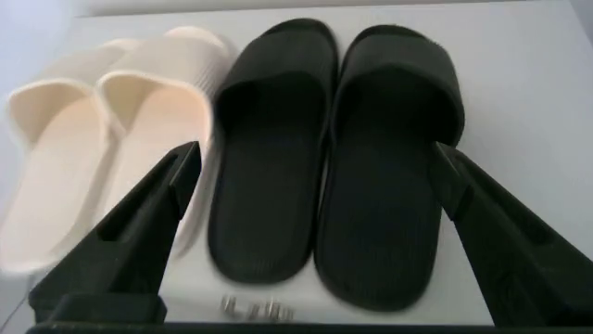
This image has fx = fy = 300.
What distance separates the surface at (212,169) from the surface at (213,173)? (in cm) approx. 0.5 centimeters
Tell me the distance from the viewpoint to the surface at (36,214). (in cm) approx. 28.8 centimeters
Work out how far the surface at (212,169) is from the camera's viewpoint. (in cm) approx. 30.6 centimeters
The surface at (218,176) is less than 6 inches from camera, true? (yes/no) no
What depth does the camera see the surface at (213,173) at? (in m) approx. 0.307 meters
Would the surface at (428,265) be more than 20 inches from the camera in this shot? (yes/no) no
